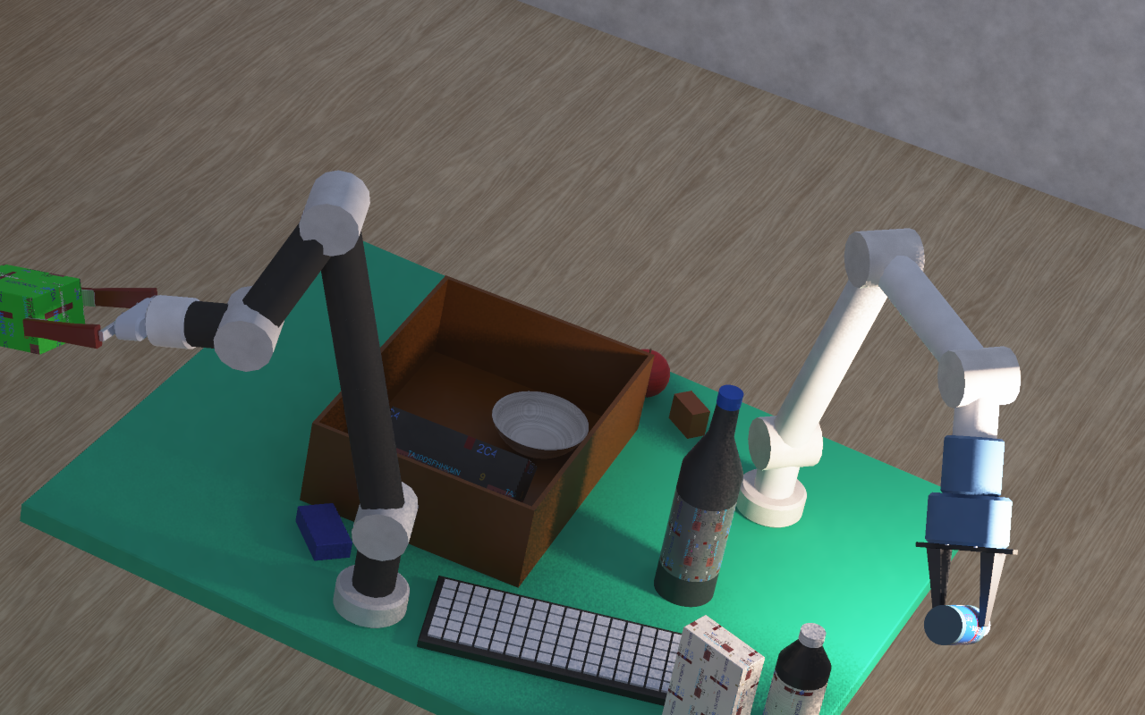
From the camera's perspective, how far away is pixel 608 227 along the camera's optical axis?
22.446ft

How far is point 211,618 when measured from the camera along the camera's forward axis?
5.684 m

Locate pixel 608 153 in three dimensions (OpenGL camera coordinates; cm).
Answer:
(7.2, 40.5, -706.7)

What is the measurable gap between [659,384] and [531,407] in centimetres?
18.7

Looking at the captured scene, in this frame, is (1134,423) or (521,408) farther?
(1134,423)

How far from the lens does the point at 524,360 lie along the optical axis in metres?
4.695

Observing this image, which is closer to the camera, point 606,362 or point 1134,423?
point 606,362

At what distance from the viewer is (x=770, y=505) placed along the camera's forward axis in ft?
14.889

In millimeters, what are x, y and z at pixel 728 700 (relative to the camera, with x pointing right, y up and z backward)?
(178, -391, -4069)

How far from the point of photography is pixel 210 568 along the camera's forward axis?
4.294 meters

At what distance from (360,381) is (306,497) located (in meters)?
0.391

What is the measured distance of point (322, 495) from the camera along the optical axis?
441.7cm

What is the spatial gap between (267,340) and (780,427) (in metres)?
0.798

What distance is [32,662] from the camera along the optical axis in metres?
5.521

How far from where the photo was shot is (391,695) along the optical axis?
560.4 cm

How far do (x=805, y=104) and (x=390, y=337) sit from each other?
2940mm

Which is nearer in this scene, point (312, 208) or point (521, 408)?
point (312, 208)
